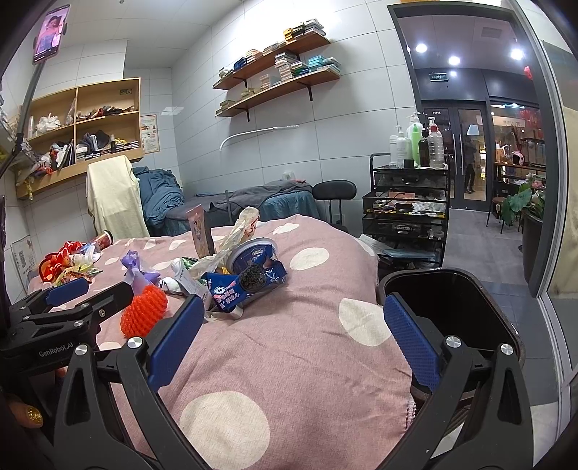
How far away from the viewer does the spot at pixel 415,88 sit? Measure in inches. approximately 37.9 inches
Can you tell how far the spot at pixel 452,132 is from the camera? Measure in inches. approximately 118.6 inches
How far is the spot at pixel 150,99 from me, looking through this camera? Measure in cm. approximately 228.9 centimetres
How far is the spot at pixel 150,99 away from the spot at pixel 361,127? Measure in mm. approximately 2990 millimetres
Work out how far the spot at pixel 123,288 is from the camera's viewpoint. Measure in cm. approximately 12.4 centimetres
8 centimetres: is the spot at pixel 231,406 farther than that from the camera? yes
